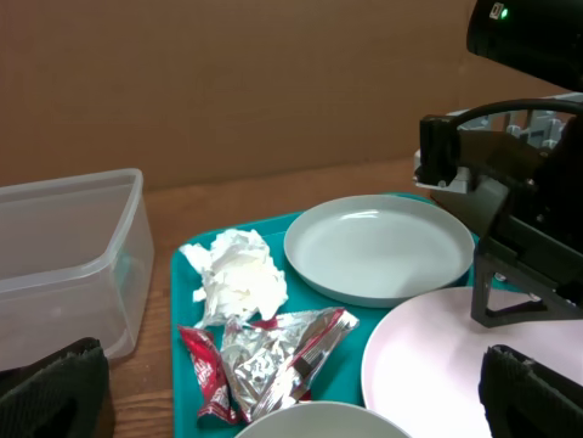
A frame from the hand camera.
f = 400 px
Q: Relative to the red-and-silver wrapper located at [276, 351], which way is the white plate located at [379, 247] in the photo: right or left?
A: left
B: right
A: B
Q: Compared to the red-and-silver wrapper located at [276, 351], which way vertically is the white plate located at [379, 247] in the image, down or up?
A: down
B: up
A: B
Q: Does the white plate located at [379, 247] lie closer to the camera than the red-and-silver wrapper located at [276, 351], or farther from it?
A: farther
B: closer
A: A
